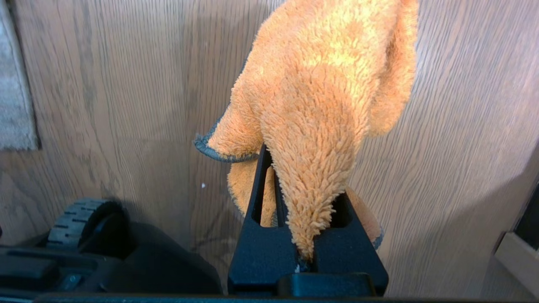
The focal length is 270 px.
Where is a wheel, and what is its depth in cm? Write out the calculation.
Pixel: (76, 224)
Opposite edges: (69, 206), (90, 235)
Apparent size = sqrt((90 - 69)**2 + (235 - 206)**2) = 36 px
Real size ~ 6.1 cm
Distance = focal length * real size / apparent size = 270 * 6.1 / 36 = 45.8 cm
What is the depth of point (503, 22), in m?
0.38
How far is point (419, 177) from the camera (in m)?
0.47
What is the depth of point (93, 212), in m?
0.45
